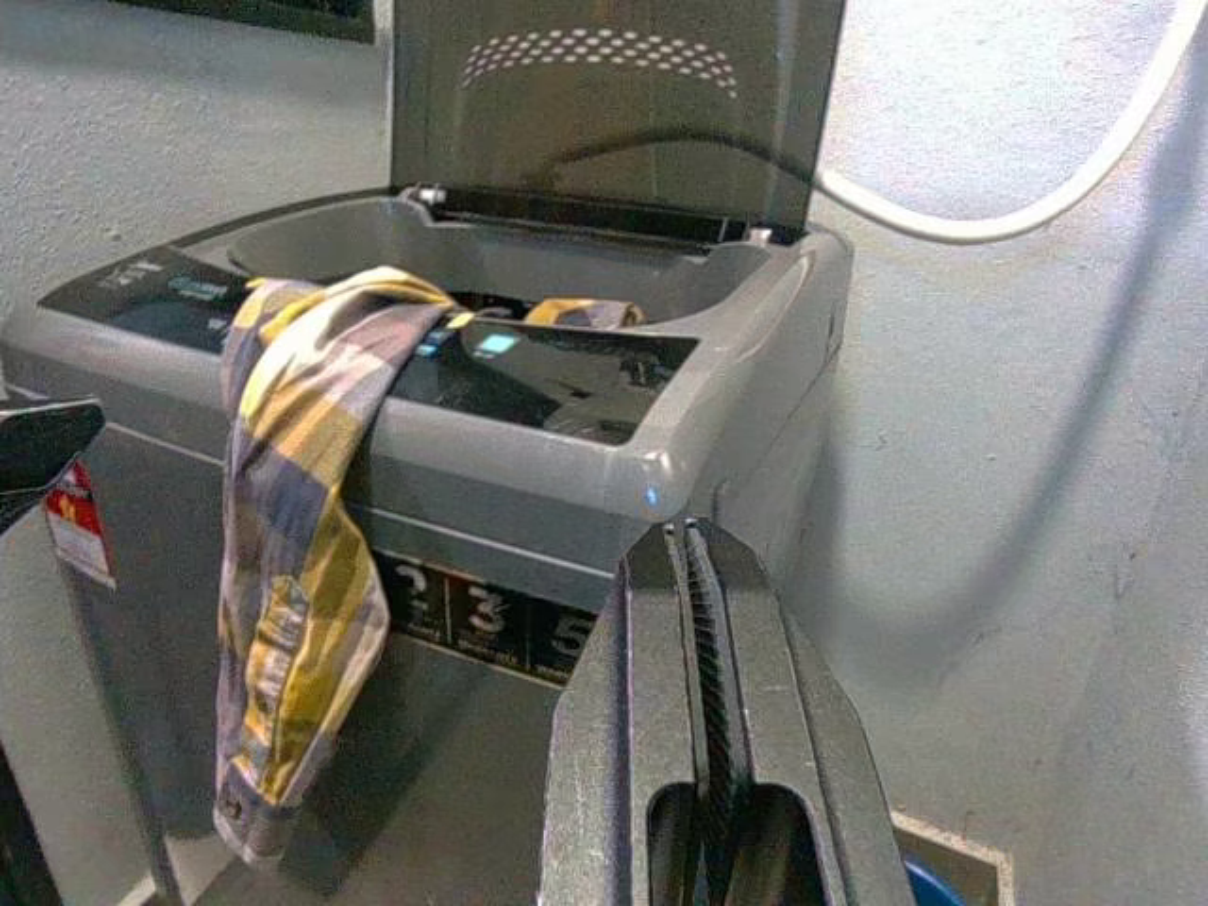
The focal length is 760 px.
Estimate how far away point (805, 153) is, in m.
0.60
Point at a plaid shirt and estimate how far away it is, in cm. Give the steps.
Location: (312, 359)
Edges: (234, 850), (348, 279)
Span in the image = sqrt((348 - 234)^2 + (850 - 279)^2) = 582 px
Real span ≈ 30.0 cm
Distance from the camera = focal length * real span / span in the image = 760 * 30.0 / 582 = 39.2 cm
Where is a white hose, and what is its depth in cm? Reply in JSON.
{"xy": [1088, 180], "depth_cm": 56.6}
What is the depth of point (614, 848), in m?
0.06
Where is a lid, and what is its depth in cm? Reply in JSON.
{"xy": [686, 104], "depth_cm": 62.7}
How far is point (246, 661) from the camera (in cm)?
37.7
